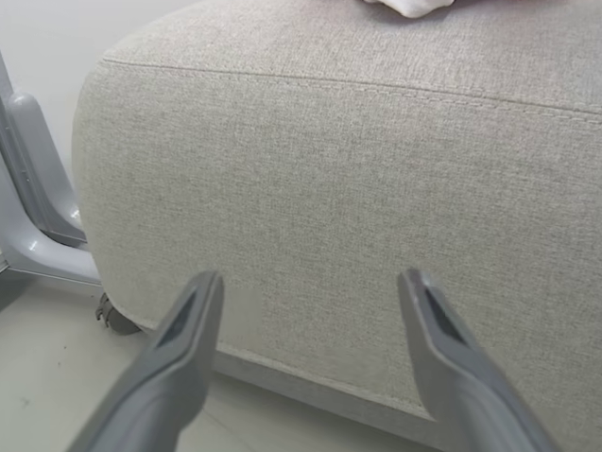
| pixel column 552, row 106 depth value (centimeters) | 22.1 |
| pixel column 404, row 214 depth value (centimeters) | 25.1 |
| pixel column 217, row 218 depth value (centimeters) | 31.0 |
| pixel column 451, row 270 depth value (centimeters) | 25.3 |
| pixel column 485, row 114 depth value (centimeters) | 23.0 |
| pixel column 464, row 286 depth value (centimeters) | 25.3 |
